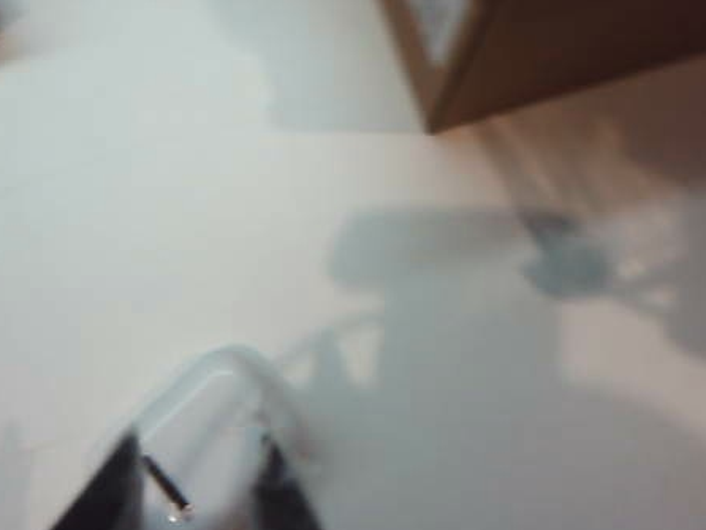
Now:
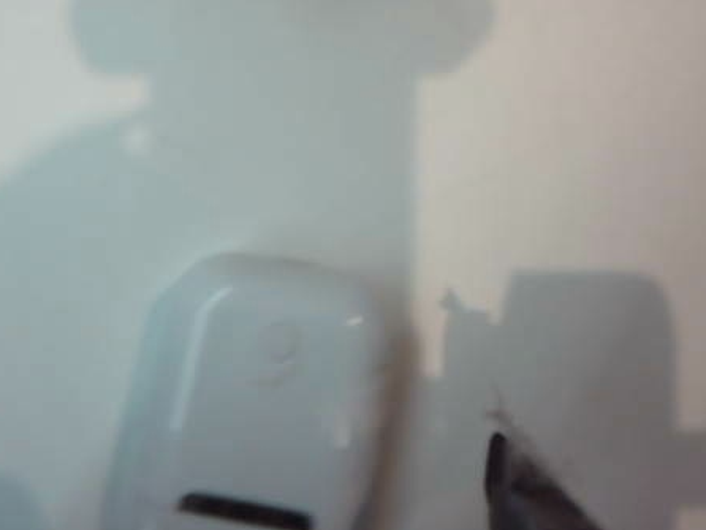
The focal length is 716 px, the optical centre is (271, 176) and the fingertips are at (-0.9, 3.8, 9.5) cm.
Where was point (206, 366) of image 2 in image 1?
[193, 401]
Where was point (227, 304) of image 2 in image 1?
[223, 378]
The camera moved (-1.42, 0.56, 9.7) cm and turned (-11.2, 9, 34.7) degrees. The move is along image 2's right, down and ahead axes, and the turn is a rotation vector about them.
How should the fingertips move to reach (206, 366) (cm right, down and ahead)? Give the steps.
Match in image 1: (193, 401)
Lens distortion: small
Without the rotation = (193, 401) rotated by (11.2, -9, -34.7) degrees = (188, 301)
Disparity in y = 301 − 366 = -65 px
Pixels from centre = 301 − 176 = 125 px
Depth = (focal length × move down − pixels from centre × move ahead) / disparity = (716 × 0.56 − 125 × 9.7) / (-65) = (400.96 − 1212.5) / (-65) = -811.54 / (-65) = 12.5 cm
Right of the camera = (x − centre x) × depth / focal length = (206 − 271) × 12.5 / 716 = -1.1 cm
Down from the camera = (y − centre y) × depth / focal length = (366 − 176) × 12.5 / 716 = 3.3 cm
From the fingertips = (right, down, depth) − fingertips = (-1.1, 3.3, 12.5) − (-0.9, 3.8, 9.5) = (-0.2, -0.5, 3.0) cm
Between the fingers? no
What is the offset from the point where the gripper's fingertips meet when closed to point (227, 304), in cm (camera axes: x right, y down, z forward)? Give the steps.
Match in image 1: (223, 378)
Lens distortion: small
Without the rotation = (223, 378) rotated by (11.2, -9, -34.7) degrees = (199, 266)
Disparity in y = 266 − 304 = -38 px
Pixels from centre = 266 − 176 = 90 px
Depth = (focal length × move down − pixels from centre × move ahead) / disparity = (716 × 0.56 − 90 × 9.7) / (-38) = (400.96 − 873) / (-38) = -472.04 / (-38) = 12.4 cm
Right of the camera = (x − centre x) × depth / focal length = (227 − 271) × 12.4 / 716 = -0.8 cm
Down from the camera = (y − centre y) × depth / focal length = (304 − 176) × 12.4 / 716 = 2.2 cm
From the fingertips = (right, down, depth) − fingertips = (-0.8, 2.2, 12.4) − (-0.9, 3.8, 9.5) = (0.1, -1.6, 2.9) cm
Between the fingers? no
